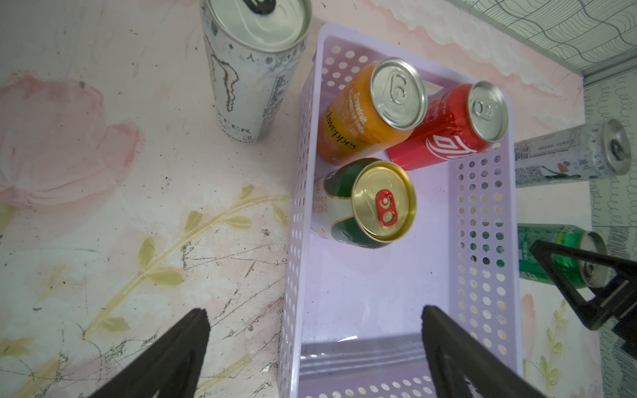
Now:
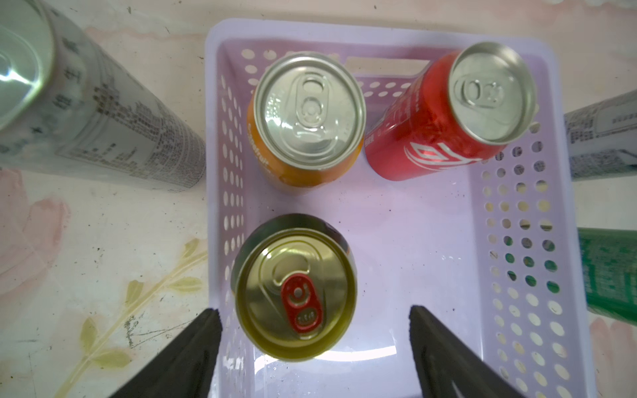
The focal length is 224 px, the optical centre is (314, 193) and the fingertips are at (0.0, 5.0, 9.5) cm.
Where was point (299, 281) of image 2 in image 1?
[386, 194]
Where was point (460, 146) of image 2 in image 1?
[467, 141]
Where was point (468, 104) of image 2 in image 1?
[476, 114]
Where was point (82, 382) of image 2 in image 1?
[134, 295]
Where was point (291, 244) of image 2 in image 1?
[382, 171]
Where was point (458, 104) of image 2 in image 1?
[471, 113]
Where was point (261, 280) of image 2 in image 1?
[364, 189]
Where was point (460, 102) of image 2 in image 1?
[472, 112]
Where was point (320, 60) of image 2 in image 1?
[404, 65]
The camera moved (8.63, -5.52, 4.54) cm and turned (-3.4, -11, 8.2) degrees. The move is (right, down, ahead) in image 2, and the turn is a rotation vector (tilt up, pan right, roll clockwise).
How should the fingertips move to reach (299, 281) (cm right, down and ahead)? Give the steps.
Match in image 1: (386, 194)
Lens distortion: small
Without the rotation = (386, 194) rotated by (3.4, 11, -8.2) degrees = (436, 166)
Disparity in x = 436 - 299 = 137 px
Pixels from centre = 436 - 314 = 122 px
Depth = (focal length · move right - pixels from centre · move ahead) / disparity = (224 · 8.63 - 122 · 4.54) / 137 = (1933.12 - 553.88) / 137 = 1379.24 / 137 = 10.1 cm
Right of the camera ≈ -0.7 cm
Down from the camera ≈ 3.7 cm
Offset = (right, down, depth) - fingertips = (-0.7, 3.7, 10.1) - (0.0, 5.0, 9.5) = (-0.7, -1.3, 0.6) cm
Is that point where the fingertips would close? maybe
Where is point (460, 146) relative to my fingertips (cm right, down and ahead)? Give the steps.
Match in image 1: (467, 141)
Lens distortion: small
Without the rotation = (467, 141) rotated by (3.4, 11, -8.2) degrees = (532, 87)
Disparity in x = 532 - 460 = 72 px
Pixels from centre = 532 - 314 = 218 px
Depth = (focal length · move right - pixels from centre · move ahead) / disparity = (224 · 8.63 - 218 · 4.54) / 72 = (1933.12 - 989.72) / 72 = 943.4 / 72 = 13.1 cm
Right of the camera ≈ 8.6 cm
Down from the camera ≈ -2.6 cm
Offset = (right, down, depth) - fingertips = (8.6, -2.6, 13.1) - (0.0, 5.0, 9.5) = (8.6, -7.6, 3.6) cm
Is that point where the fingertips would close? no
